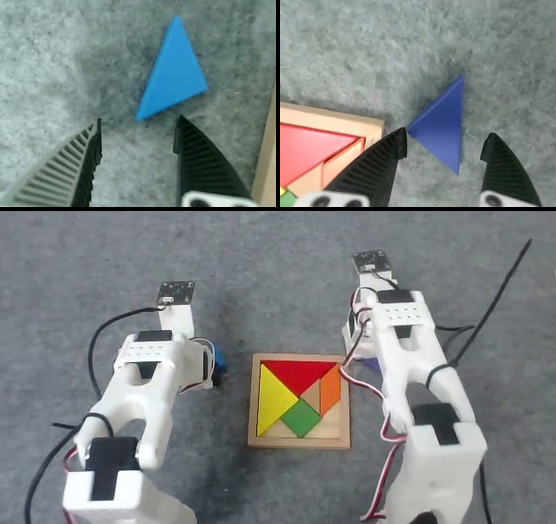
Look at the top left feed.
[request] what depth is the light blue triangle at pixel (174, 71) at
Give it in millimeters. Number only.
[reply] 108
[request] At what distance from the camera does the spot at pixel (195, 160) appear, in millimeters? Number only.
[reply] 98
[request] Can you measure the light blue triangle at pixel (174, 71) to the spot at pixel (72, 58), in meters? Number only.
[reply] 0.045
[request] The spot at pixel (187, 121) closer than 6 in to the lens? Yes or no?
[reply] yes
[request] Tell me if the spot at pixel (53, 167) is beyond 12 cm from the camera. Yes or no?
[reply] no
